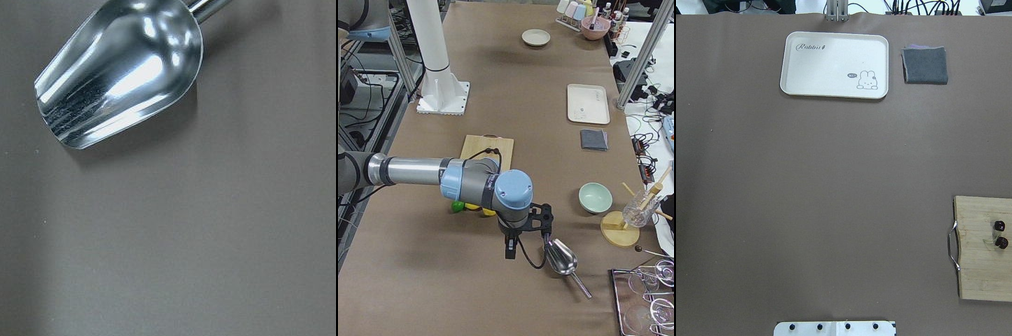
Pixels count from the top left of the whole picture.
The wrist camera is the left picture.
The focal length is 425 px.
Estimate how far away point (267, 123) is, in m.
0.371
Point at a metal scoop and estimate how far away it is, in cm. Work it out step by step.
Pixel: (123, 66)
Edge pixels: (106, 1), (190, 86)
Apparent size = sqrt((190 - 106)^2 + (86 - 1)^2) = 120 px
Physical size: about 9.4 cm
Distance = focal length * physical size / apparent size = 425 * 9.4 / 120 = 33.3 cm
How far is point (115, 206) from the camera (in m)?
0.376
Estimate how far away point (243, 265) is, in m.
0.373
